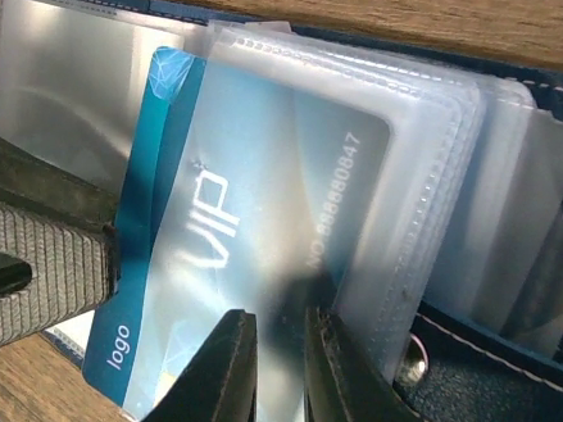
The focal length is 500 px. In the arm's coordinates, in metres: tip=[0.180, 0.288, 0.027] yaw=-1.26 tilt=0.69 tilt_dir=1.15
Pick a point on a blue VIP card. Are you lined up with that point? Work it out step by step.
Blue VIP card: pixel (252, 178)
Going straight down, the gripper lands at: (281, 340)
Gap right in the image ≈ -0.006 m
Gap up in the image ≈ 0.031 m
Image right, in the arm's axes = (cos(yaw), sin(yaw)) = (cos(-1.26), sin(-1.26)) = (0.306, -0.952)
Image up, in the arm's axes = (-sin(yaw), cos(yaw)) = (0.952, 0.306)
Move = gap right × image right + gap up × image up = -0.006 × (0.306, -0.952) + 0.031 × (0.952, 0.306) = (0.028, 0.015) m
Target = tip + move = (0.180, 0.288) + (0.028, 0.015) = (0.208, 0.303) m
Length of the move = √(0.028² + 0.015²) = 0.032 m
Lined up (within 0.02 m)? 0.032 ≥ 0.02, so no
